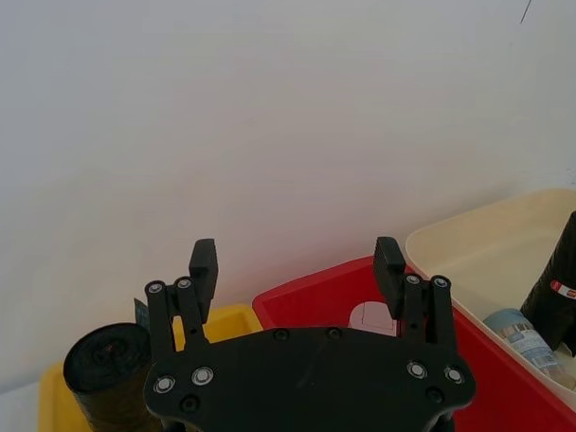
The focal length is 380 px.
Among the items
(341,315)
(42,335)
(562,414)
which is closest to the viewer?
(562,414)

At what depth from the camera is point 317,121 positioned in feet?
1.259

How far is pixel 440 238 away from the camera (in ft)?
1.607

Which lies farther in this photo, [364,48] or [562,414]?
[364,48]

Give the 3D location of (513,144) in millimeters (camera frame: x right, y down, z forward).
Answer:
(335, -107, 547)

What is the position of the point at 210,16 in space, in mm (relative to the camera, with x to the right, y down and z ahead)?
(-61, -158, 296)

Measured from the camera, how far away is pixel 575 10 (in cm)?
46.8

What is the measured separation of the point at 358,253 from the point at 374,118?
0.611 ft

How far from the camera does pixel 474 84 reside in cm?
45.3

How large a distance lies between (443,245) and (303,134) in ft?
0.847

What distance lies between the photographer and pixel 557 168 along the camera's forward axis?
640 millimetres

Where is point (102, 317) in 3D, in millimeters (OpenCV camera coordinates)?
(-191, 105, 385)

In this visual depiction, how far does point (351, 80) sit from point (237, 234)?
20.0 centimetres

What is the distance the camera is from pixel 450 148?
0.490m

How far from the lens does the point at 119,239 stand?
35.3 centimetres

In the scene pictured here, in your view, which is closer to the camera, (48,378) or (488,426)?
(48,378)

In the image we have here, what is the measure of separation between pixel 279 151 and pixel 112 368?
248mm

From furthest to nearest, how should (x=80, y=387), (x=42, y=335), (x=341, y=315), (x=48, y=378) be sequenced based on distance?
(x=341, y=315) > (x=42, y=335) > (x=48, y=378) > (x=80, y=387)

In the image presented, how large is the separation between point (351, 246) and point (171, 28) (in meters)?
0.329

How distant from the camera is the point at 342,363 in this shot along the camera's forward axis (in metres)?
0.103

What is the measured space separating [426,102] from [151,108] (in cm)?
30.5

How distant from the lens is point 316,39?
341 millimetres

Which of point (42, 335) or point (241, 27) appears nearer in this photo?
point (241, 27)
